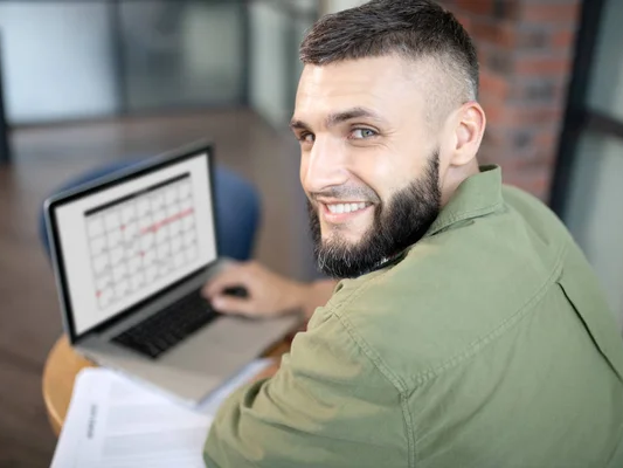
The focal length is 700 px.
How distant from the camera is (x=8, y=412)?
236 cm

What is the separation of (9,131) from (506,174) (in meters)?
3.90

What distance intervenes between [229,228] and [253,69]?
3737 millimetres

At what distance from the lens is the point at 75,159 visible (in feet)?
14.9

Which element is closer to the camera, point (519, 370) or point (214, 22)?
point (519, 370)

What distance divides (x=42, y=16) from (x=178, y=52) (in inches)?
38.9

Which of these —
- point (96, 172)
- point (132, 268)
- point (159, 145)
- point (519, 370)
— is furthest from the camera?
point (159, 145)

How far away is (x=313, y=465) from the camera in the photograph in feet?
2.95

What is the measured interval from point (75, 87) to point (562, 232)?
4.69 meters

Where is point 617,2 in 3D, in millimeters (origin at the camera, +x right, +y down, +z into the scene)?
(915, -690, 2081)

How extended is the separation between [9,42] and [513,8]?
13.1 ft

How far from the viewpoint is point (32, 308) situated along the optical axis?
116 inches

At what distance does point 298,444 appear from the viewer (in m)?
0.91

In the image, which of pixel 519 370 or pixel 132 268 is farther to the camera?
pixel 132 268

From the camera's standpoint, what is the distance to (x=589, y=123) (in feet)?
7.36

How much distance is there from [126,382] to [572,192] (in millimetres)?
1681

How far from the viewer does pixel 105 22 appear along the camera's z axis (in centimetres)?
515

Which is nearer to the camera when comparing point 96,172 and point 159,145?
point 96,172

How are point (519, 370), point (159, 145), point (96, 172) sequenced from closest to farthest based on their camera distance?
point (519, 370), point (96, 172), point (159, 145)

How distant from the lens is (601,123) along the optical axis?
2183 mm

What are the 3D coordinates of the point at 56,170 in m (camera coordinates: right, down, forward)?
(-1.58, -0.40, 4.36)

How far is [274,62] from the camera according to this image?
5093 millimetres

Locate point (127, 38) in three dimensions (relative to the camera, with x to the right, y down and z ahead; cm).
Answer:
(-137, -147, 525)
